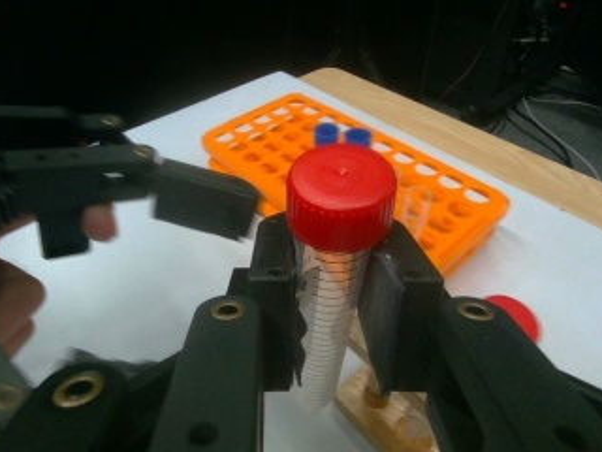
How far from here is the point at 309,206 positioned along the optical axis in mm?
66

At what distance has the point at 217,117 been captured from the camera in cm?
49.6

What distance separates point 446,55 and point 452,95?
155mm

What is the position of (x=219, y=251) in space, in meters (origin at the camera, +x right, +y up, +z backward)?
(-0.068, -0.021, -0.336)

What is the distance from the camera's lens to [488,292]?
300 mm

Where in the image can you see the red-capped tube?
(339, 274)

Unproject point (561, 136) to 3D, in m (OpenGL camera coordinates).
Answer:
(0.985, 0.338, -1.572)

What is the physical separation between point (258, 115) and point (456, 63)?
128.7cm

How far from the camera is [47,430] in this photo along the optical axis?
4.6cm

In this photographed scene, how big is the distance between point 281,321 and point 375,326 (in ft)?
0.07

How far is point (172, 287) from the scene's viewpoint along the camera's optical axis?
12.21 inches

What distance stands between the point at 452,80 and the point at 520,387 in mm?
1625

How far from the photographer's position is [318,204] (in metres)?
0.07

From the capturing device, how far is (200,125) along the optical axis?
0.48m

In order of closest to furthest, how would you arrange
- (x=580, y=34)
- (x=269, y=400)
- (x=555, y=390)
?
(x=555, y=390) < (x=269, y=400) < (x=580, y=34)

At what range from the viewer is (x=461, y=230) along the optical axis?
279 mm

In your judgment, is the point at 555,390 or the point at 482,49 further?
the point at 482,49

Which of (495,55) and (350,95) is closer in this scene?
(350,95)
